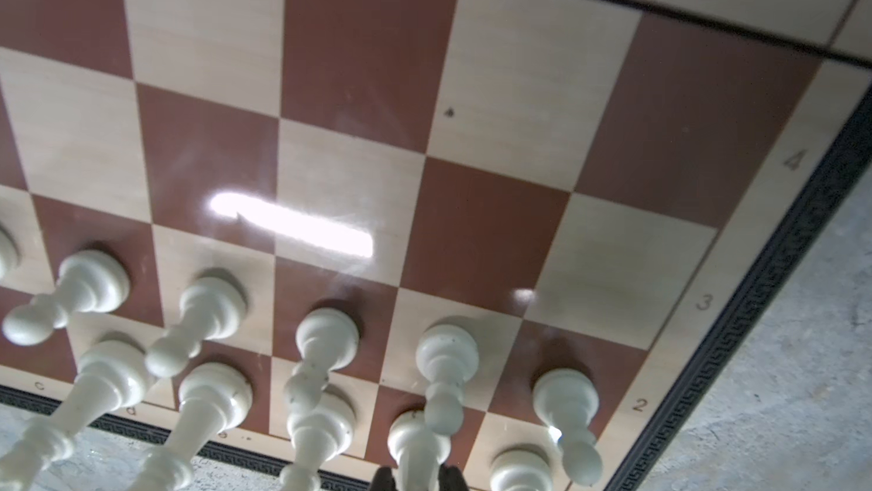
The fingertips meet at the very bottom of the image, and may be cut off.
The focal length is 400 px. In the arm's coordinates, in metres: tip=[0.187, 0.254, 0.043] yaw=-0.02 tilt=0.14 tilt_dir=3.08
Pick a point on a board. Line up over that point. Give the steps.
Board: at (747, 231)
Where the gripper would land: (414, 466)
Offset right in the picture ≈ 0.066 m
Offset up in the picture ≈ 0.056 m
Picture right, in the arm's axes = (cos(yaw), sin(yaw)) = (cos(-0.02), sin(-0.02)) = (1.000, -0.020)
Picture up, in the arm's axes = (-sin(yaw), cos(yaw)) = (0.020, 1.000)
Move = offset right × picture right + offset up × picture up = 0.066 × (1.000, -0.020) + 0.056 × (0.020, 1.000) = (0.067, 0.055) m
New position = tip + move = (0.187, 0.254) + (0.067, 0.055) = (0.254, 0.309) m
Length of the move = √(0.067² + 0.055²) = 0.087 m
Lined up already (within 0.02 m)? 0.087 ≥ 0.02, so no
